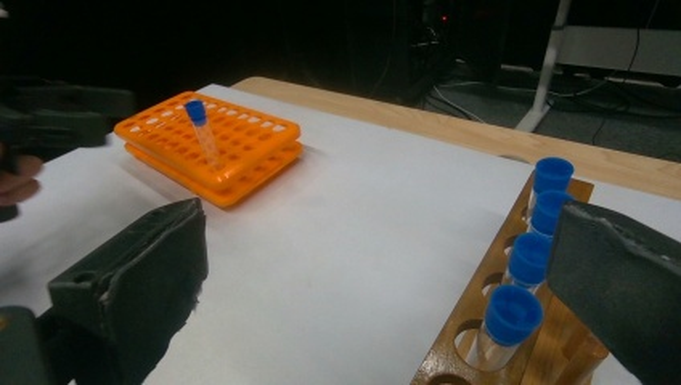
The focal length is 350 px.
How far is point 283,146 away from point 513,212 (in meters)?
0.253

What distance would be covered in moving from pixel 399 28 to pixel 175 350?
4.953 feet

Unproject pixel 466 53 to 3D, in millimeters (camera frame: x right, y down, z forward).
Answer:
(681, -747, 1855)

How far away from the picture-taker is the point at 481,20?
162.3 cm

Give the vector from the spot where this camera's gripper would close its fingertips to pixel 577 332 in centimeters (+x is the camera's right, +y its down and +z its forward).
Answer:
(9.2, 5.1, 3.4)

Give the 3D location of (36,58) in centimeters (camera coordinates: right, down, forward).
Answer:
(-74.5, -33.1, 85.1)

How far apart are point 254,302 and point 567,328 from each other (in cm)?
21.3

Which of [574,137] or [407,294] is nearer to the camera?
[407,294]

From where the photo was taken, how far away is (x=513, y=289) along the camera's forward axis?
120 mm

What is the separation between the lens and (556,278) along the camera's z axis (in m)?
0.083

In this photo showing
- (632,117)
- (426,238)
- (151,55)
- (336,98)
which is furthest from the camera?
(632,117)

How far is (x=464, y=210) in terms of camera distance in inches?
12.88

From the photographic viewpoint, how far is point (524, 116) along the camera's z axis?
5.295 ft

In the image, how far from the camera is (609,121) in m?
1.485

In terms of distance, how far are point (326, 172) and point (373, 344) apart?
0.209m

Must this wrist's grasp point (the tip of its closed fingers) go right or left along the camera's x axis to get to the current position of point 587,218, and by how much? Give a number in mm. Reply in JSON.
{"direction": "right", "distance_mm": 44}

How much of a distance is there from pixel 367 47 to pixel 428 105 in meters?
0.481

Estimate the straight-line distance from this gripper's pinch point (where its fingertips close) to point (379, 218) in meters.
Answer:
0.223

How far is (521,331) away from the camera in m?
0.111

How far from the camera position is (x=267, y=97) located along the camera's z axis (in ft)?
2.085

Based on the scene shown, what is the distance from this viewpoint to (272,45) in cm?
161.2

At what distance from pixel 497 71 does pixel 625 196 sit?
1409mm

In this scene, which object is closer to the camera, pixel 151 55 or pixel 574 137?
pixel 151 55

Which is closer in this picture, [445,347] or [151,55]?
[445,347]

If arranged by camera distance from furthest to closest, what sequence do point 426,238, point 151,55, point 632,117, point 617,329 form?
point 632,117 → point 151,55 → point 426,238 → point 617,329

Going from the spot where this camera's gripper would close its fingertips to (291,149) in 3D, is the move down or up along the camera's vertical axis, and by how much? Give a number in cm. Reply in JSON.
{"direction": "up", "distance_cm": 5.9}

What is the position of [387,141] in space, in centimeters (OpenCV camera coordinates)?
(6.0, -6.4, 43.4)
